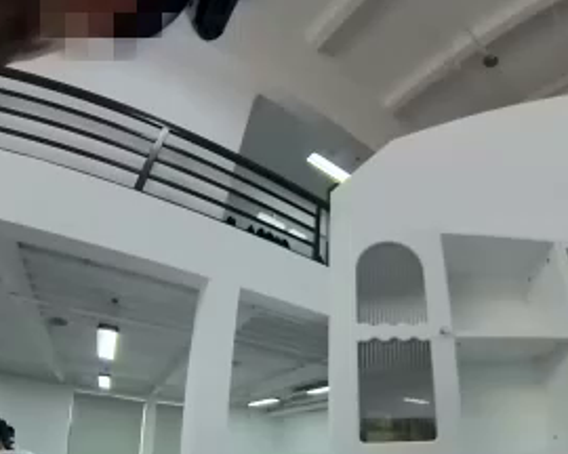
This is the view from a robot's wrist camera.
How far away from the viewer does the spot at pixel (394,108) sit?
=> 4.31 metres
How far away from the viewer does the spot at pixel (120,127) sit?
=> 2.65 metres
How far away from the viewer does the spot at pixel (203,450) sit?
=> 1.49 metres
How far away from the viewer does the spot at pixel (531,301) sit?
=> 0.89 metres
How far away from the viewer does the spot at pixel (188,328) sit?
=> 2.92 metres
